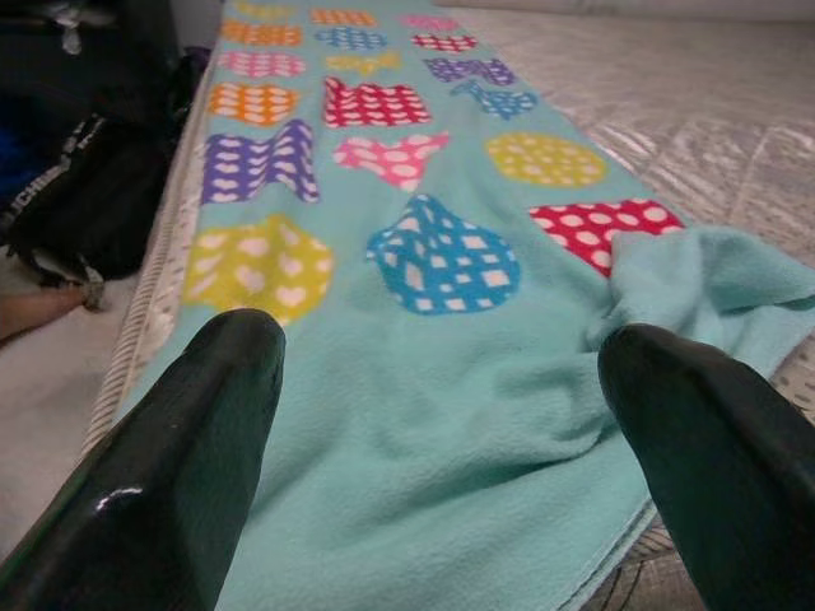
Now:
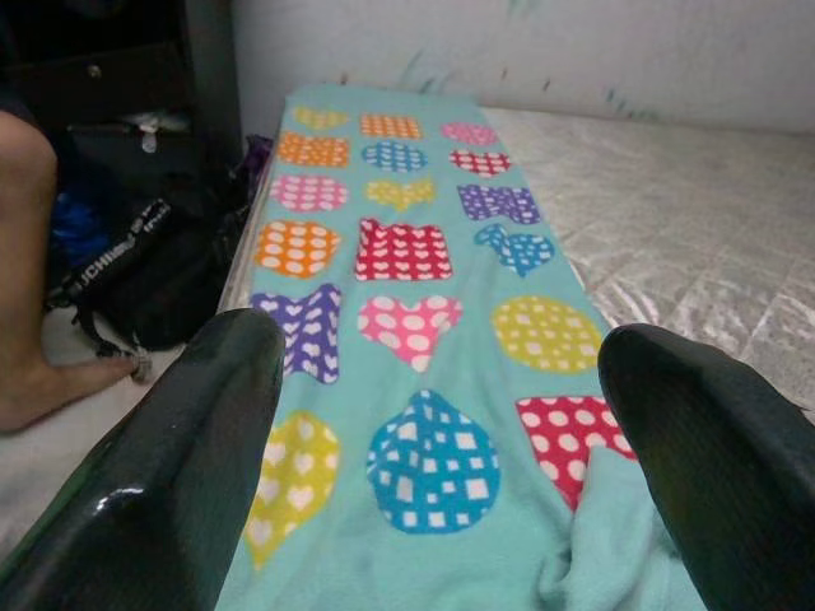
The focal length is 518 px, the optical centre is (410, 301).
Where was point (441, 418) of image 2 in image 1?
[443, 222]
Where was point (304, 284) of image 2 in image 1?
[268, 130]
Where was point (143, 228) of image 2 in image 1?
[77, 146]
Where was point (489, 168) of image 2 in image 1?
[454, 47]
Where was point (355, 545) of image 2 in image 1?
[365, 321]
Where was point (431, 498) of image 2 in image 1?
[444, 288]
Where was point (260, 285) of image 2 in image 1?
[217, 128]
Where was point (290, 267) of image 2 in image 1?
[250, 117]
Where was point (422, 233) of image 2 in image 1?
[392, 91]
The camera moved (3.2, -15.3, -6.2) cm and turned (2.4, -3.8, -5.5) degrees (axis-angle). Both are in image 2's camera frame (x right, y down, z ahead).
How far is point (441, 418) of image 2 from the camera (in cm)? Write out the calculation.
Match in image 1: (443, 222)
Lens distortion: small
Without the rotation = (443, 222) rotated by (-2.4, 3.8, 5.5) degrees = (484, 249)
Parallax in y = 249 - 418 = -169 px
Pixels from centre = 249 - 301 = -52 px
Depth = (focal length · move down - pixels from centre · move ahead) / parallax = (518 · (-15.3) - (-52) · (-6.2)) / (-169) = (-7925.4 - 322.4) / (-169) = -8247.8 / (-169) = 48.8 cm
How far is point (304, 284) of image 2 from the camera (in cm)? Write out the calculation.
Match in image 1: (268, 130)
Lens distortion: small
Without the rotation = (268, 130) rotated by (-2.4, 3.8, 5.5) degrees = (321, 145)
Parallax in y = 145 - 284 = -139 px
Pixels from centre = 145 - 301 = -156 px
Depth = (focal length · move down - pixels from centre · move ahead) / parallax = (518 · (-15.3) - (-156) · (-6.2)) / (-139) = (-7925.4 - 967.2) / (-139) = -8892.6 / (-139) = 64.0 cm
